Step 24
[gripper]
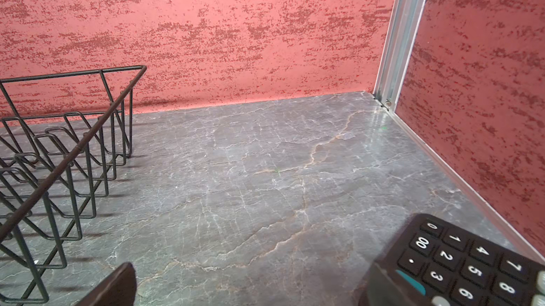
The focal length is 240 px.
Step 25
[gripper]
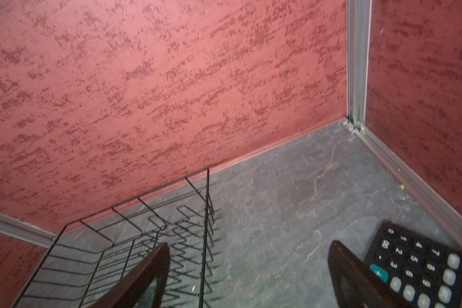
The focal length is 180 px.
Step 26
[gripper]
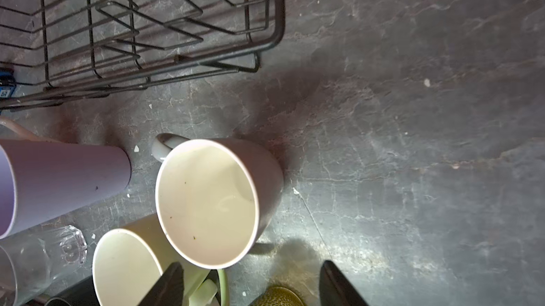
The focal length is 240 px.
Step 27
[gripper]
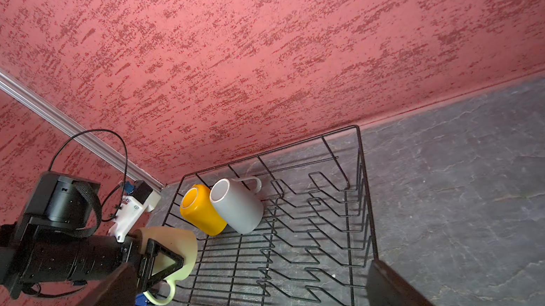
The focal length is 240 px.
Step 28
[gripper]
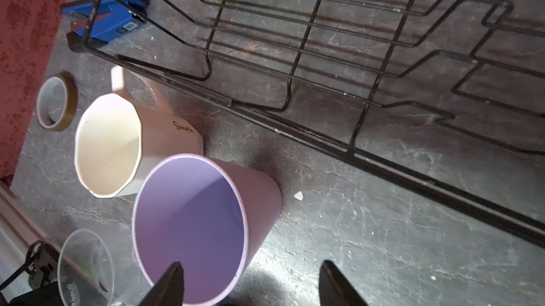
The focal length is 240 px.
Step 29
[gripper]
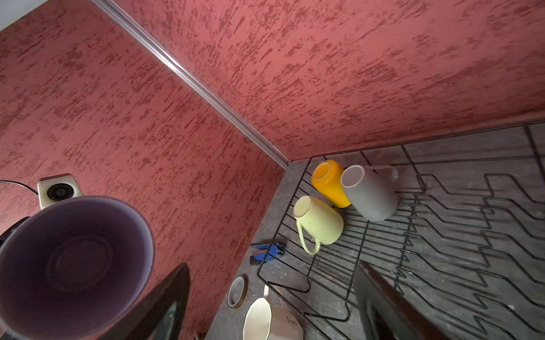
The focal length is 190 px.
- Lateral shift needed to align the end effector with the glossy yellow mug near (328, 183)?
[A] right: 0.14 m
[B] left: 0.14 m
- A
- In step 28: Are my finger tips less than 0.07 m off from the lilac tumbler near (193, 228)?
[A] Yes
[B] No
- B
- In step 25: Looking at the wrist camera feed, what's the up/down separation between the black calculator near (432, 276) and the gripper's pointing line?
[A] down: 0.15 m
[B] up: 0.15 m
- A
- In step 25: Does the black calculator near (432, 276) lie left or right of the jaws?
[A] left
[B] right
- B
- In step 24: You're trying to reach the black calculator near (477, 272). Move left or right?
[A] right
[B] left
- A
